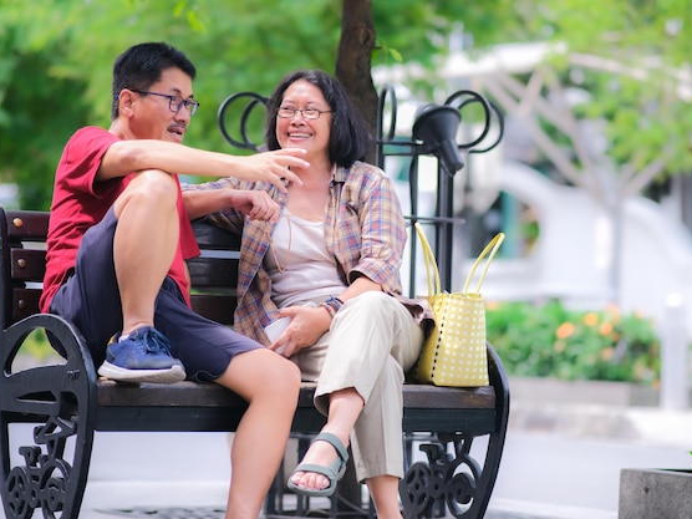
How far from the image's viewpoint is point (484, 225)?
60055mm

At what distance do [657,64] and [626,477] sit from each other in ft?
79.0

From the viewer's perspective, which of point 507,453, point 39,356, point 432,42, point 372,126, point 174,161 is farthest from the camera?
point 39,356

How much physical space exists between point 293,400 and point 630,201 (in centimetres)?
3838

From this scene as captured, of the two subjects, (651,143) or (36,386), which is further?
(651,143)

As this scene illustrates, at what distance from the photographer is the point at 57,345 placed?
8.05m

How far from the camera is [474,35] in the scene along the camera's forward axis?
25.0m

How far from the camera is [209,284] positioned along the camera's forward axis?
9656mm

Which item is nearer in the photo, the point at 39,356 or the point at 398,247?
the point at 398,247

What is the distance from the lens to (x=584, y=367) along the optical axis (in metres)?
24.9

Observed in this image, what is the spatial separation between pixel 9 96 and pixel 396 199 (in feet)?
74.9

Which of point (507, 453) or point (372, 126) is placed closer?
point (372, 126)

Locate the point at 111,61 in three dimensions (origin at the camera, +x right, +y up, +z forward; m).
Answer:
(-2.23, 1.88, 24.84)

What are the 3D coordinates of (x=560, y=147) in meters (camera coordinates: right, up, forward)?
(4.31, 2.25, 52.46)

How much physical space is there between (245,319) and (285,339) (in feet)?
1.93

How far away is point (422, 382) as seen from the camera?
28.6ft

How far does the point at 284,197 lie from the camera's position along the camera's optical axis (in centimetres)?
923

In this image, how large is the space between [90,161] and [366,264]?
1.25 metres

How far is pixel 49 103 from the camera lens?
3204cm

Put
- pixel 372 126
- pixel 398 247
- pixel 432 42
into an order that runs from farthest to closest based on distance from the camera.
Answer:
pixel 432 42 → pixel 372 126 → pixel 398 247

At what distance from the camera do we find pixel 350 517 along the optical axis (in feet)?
36.2

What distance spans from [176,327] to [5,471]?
849 millimetres

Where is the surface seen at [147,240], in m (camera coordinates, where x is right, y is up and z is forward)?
(-0.56, 0.05, 7.44)
